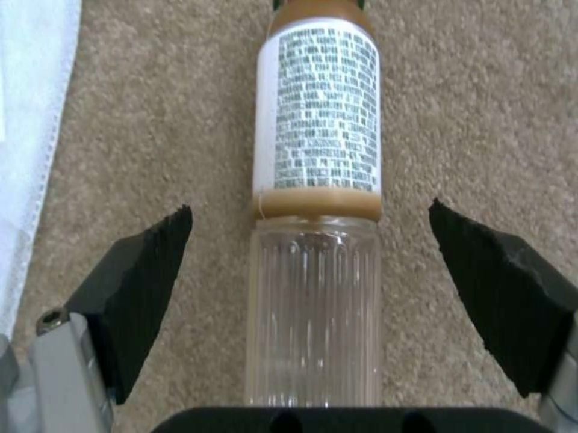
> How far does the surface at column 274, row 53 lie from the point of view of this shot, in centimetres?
13.3
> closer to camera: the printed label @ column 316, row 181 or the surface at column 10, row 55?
printed label @ column 316, row 181
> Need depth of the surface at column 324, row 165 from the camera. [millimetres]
121
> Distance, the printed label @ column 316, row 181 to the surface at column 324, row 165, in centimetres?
0.6
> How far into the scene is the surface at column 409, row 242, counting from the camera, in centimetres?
17.6
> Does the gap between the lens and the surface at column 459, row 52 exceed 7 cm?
Yep
